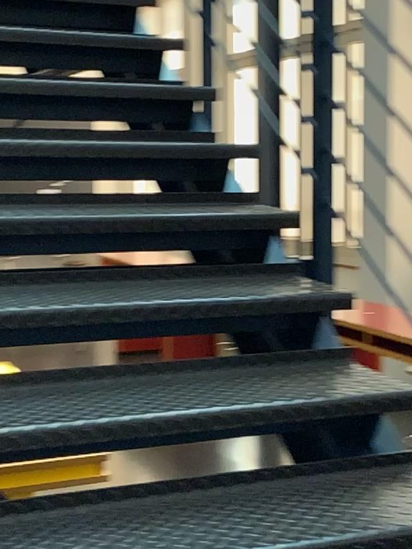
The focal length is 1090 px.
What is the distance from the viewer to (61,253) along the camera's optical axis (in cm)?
249

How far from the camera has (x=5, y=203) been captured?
263 centimetres

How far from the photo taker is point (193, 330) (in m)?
2.36

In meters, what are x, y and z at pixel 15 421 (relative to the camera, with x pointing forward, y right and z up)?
(2.05, -0.35, -0.27)

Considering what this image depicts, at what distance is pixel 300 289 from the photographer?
2460 mm

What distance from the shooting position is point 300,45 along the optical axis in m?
2.95

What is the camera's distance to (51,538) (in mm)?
1795

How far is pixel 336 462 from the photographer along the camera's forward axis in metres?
2.23

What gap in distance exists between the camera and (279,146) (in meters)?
2.98

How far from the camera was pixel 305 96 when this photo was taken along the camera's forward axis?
2.93 m

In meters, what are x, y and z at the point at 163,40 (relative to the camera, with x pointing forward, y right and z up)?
(3.86, -0.15, 0.83)
